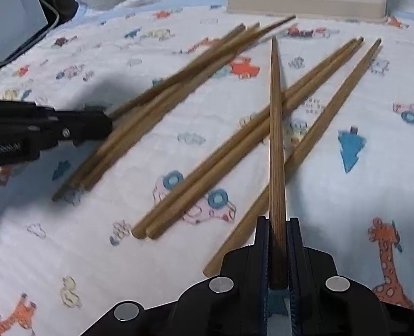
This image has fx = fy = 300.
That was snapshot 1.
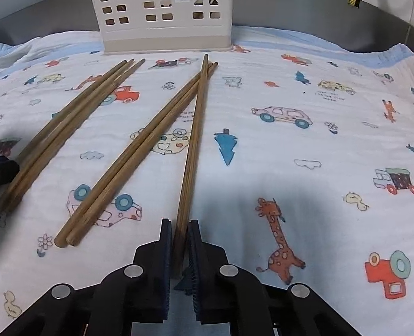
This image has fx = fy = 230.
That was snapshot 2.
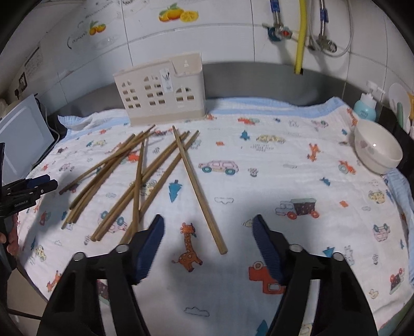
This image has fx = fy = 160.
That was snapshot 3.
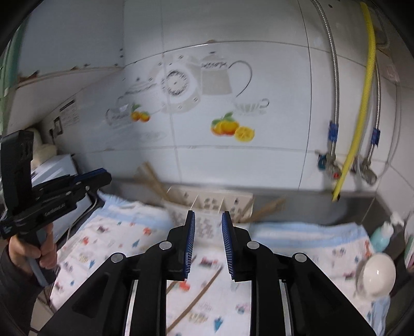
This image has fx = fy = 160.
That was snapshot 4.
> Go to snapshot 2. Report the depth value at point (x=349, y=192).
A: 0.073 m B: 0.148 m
B: 0.148 m
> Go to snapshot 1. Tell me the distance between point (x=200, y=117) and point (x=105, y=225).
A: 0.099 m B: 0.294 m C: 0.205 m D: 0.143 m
A: 0.099 m
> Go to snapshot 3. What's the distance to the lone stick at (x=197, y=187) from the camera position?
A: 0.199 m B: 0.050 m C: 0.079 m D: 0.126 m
A: 0.199 m
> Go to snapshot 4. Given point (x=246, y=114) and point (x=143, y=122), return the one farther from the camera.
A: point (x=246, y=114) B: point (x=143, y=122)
B: point (x=143, y=122)
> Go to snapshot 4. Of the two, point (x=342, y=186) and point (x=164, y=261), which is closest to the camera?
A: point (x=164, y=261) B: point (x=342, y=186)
A: point (x=164, y=261)
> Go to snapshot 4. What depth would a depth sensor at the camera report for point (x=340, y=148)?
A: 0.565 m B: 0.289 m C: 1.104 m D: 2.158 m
B: 0.289 m
